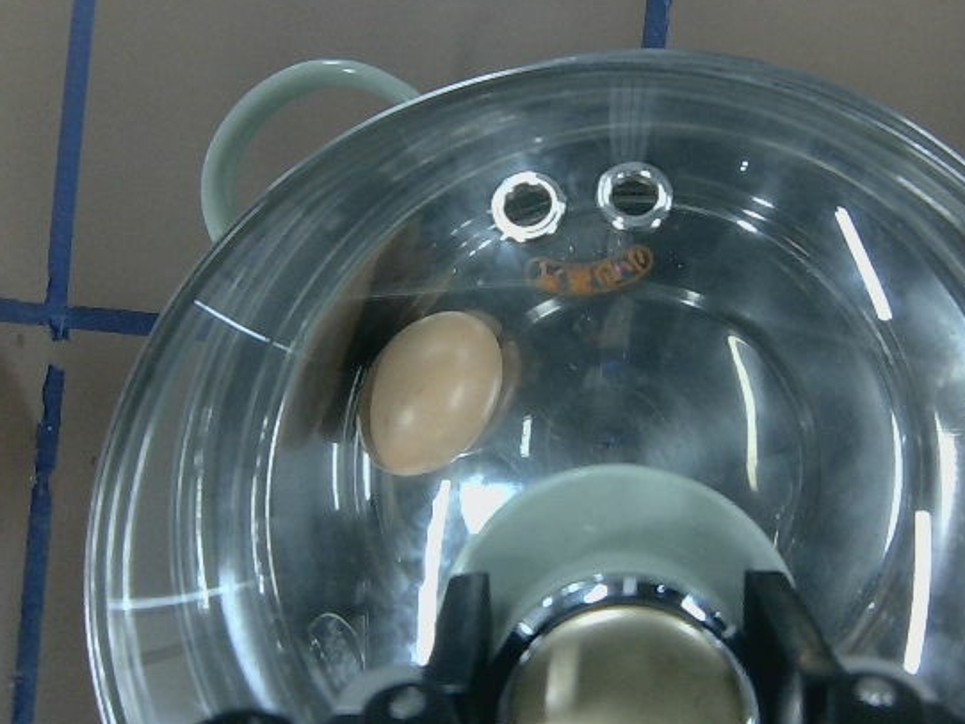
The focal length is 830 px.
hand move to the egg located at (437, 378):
left: 1.9 inches / up: 1.1 inches / forward: 4.3 inches
